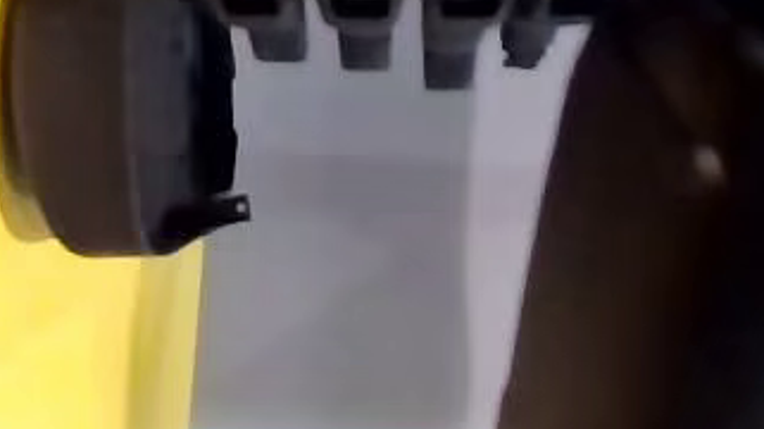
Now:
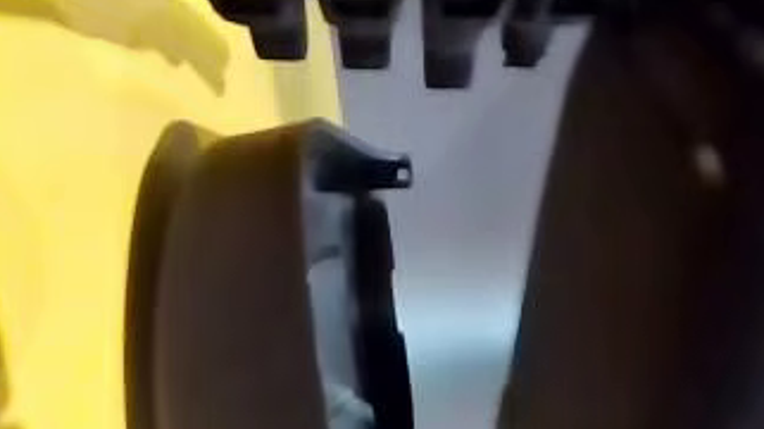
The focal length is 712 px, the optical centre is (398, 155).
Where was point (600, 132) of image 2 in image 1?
on the gripper
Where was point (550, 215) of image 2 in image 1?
on the gripper
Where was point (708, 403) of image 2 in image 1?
on the gripper
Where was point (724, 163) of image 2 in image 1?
on the gripper
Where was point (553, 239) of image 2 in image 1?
on the gripper
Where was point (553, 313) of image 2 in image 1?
on the gripper
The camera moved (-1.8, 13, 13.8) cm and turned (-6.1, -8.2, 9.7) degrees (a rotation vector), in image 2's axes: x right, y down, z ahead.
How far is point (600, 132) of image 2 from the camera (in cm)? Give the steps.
Same point in image 1: it moves with the camera, so can't triangulate
Depth ≈ 5.7 cm
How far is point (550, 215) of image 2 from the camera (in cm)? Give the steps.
Same point in image 1: it moves with the camera, so can't triangulate
Depth ≈ 6.5 cm
